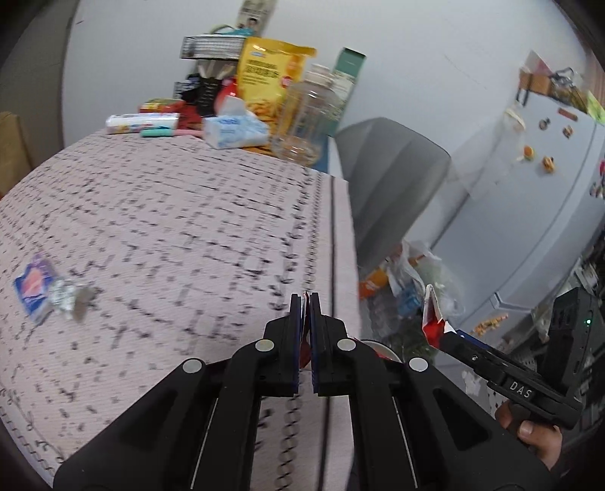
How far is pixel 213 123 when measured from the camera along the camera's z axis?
0.420m

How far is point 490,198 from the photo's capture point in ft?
2.533

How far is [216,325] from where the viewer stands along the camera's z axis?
186 millimetres

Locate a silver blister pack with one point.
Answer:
(70, 300)

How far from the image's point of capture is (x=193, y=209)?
0.288 metres

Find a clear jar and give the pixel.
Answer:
[303,125]

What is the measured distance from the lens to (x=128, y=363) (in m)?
0.129

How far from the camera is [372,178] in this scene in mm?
787

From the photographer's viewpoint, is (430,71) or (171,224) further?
(430,71)

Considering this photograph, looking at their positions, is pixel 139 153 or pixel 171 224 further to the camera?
pixel 139 153

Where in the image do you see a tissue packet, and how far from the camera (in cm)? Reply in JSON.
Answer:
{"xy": [235, 130], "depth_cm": 43.7}

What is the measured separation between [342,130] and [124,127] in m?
0.750

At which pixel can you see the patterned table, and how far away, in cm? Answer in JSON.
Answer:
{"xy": [170, 227], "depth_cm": 25.2}

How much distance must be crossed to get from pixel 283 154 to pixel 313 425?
49.2 centimetres

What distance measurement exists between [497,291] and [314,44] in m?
1.192

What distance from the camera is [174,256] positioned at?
0.733ft

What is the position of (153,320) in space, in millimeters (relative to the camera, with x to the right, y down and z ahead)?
(-131, 69, 166)

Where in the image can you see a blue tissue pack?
(32, 291)

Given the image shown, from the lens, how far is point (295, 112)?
435 millimetres

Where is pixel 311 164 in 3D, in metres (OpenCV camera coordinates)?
(0.021, -0.180, 0.518)

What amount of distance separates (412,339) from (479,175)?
2.670ft

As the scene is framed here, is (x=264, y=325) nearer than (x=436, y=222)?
Yes
